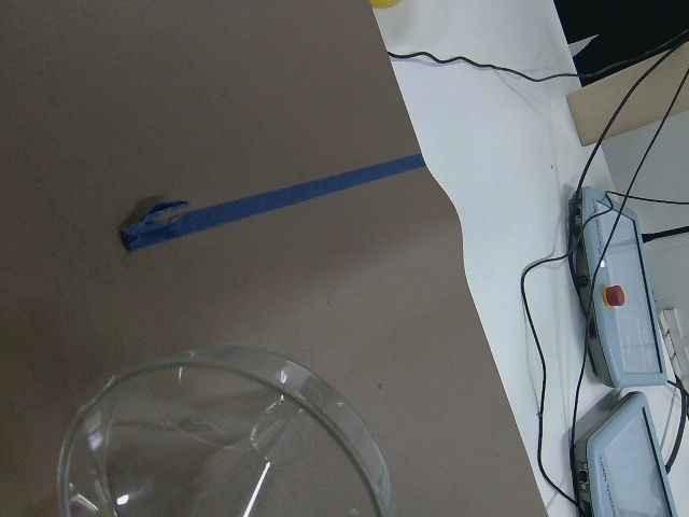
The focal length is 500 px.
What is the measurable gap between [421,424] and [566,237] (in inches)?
20.55

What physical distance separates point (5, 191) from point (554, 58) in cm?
85.4

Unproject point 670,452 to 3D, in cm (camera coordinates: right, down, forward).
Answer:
(54.1, 31.9, 82.5)

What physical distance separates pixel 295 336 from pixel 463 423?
5.68 inches

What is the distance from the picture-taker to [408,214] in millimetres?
333

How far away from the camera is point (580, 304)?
713 mm

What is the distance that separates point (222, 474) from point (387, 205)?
184 mm

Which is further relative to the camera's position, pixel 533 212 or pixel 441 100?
pixel 533 212

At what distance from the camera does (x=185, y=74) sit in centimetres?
24.4

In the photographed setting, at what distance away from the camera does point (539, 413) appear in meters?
0.586

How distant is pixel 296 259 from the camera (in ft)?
0.873

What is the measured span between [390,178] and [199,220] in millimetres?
141

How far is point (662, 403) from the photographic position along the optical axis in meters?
0.856

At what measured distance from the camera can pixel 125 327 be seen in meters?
0.203

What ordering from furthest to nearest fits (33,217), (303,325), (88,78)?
(303,325) → (88,78) → (33,217)

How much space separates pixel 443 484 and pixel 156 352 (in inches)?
7.70

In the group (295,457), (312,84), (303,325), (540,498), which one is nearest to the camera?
(295,457)

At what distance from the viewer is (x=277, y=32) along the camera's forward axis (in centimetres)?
28.8

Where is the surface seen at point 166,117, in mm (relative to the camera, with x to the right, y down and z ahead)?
(-83, -66, 232)

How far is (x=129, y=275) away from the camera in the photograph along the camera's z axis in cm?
20.8

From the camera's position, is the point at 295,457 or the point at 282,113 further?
the point at 282,113

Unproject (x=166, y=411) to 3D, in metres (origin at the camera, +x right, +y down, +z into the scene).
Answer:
(-0.073, 0.062, 0.205)

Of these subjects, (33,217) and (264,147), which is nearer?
(33,217)
